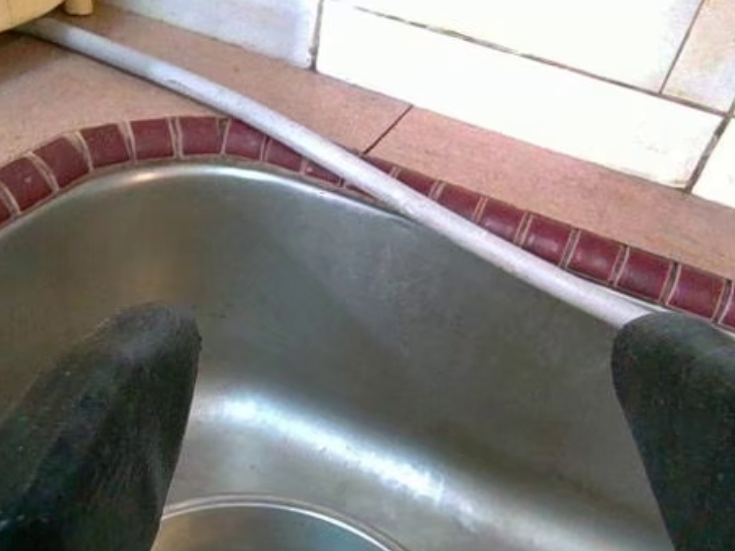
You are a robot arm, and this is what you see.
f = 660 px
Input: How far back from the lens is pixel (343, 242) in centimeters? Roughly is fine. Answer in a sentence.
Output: In this image, the depth of pixel (343, 242) is roughly 27 cm.
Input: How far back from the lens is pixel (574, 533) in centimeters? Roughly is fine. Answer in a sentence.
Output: In this image, the depth of pixel (574, 533) is roughly 30 cm.
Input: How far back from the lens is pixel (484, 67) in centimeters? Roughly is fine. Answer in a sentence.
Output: In this image, the depth of pixel (484, 67) is roughly 30 cm.
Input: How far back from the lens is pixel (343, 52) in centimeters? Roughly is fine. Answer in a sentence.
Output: In this image, the depth of pixel (343, 52) is roughly 32 cm.
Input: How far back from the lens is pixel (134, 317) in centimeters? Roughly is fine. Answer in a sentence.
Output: In this image, the depth of pixel (134, 317) is roughly 9 cm.
